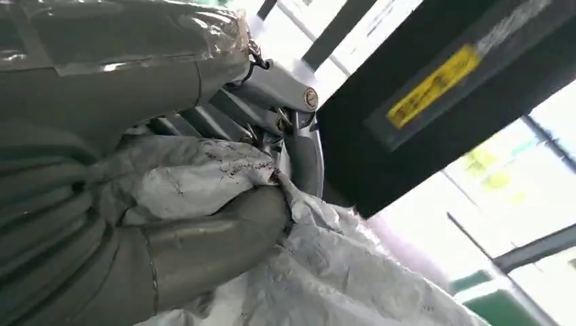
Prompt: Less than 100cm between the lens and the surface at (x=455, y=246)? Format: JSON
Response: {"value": true}

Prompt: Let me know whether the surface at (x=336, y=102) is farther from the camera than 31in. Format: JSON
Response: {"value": false}

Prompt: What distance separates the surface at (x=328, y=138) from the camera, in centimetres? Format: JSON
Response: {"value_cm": 34.2}

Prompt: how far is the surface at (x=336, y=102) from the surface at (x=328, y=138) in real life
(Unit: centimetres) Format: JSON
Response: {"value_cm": 4.4}

